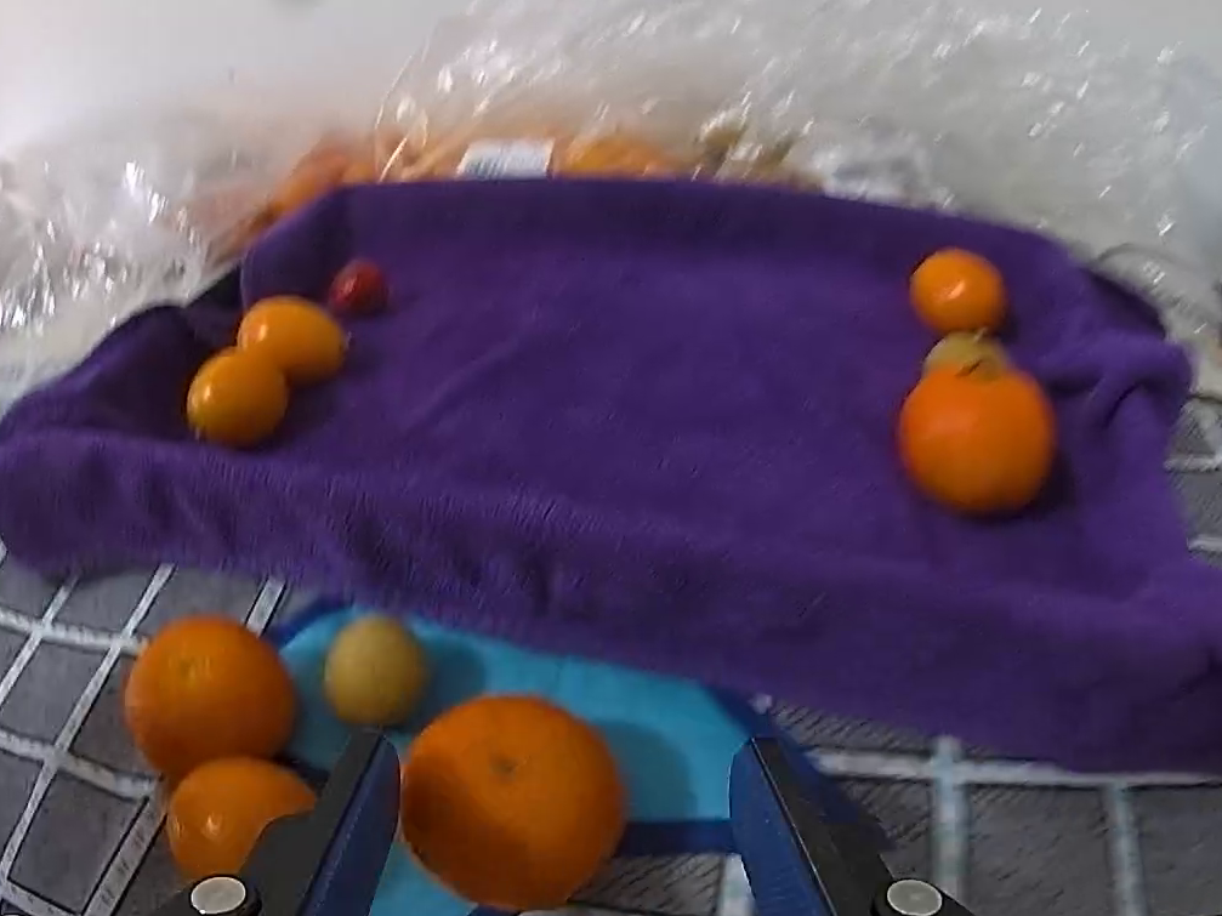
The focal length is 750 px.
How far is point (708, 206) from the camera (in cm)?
27.6
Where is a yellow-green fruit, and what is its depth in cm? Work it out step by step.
Location: (375, 664)
Opposite edges: (324, 668), (427, 673)
Size in pixels = √((427 − 324)² + (673 − 668)²) = 103 px
Actual size ≈ 2.2 cm
Distance from the camera = focal length × actual size / size in pixels = 750 × 2.2 / 103 = 16.0 cm
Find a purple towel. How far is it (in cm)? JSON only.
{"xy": [611, 422], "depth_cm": 21.8}
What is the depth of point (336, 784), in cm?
9.5
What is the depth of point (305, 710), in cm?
16.6
